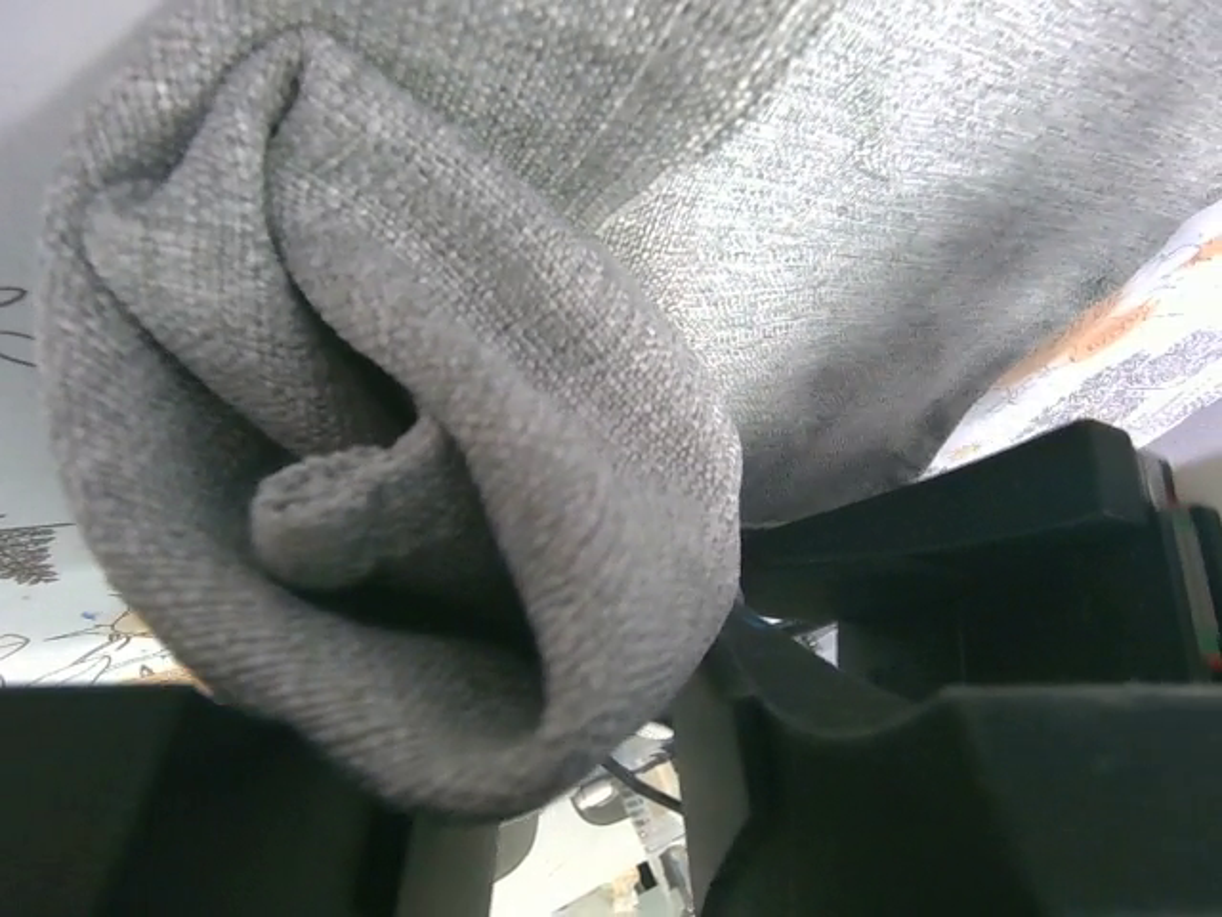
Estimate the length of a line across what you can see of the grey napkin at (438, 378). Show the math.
True size: about 6.5 cm
Edge pixels: (40, 320), (728, 421)
Size in pixels = sqrt((728 - 40)^2 + (421 - 320)^2) = 695 px
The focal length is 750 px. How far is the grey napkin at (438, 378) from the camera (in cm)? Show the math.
Depth = focal length * true size / size in pixels = 750 * 6.5 / 695 = 7.0 cm
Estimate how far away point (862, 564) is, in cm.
16.7
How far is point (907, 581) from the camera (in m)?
0.171
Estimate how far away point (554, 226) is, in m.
0.070
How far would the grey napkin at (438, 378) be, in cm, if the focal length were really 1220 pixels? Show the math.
Depth = focal length * true size / size in pixels = 1220 * 6.5 / 695 = 11.4 cm
